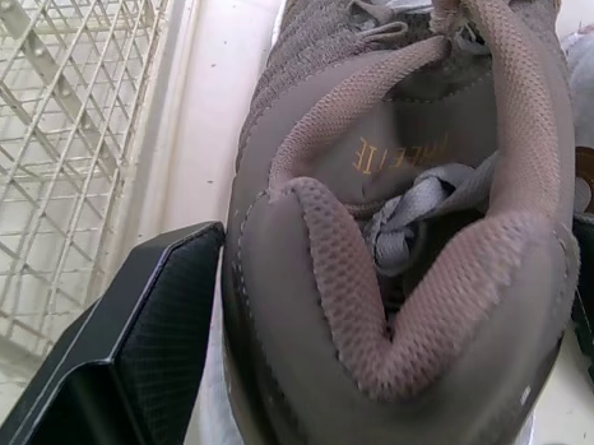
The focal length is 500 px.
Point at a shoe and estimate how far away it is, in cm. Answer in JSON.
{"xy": [400, 253], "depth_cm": 8.5}
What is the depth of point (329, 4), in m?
0.120
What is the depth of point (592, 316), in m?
0.080
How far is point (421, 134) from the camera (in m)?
0.099
